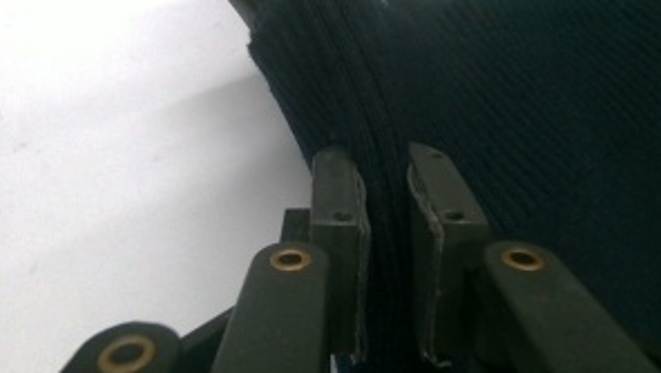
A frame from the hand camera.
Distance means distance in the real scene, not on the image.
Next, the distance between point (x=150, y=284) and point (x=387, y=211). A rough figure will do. 3 inches
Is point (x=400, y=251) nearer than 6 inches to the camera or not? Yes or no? yes
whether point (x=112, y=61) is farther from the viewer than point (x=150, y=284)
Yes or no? yes
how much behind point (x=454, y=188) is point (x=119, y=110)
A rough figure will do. 3 inches
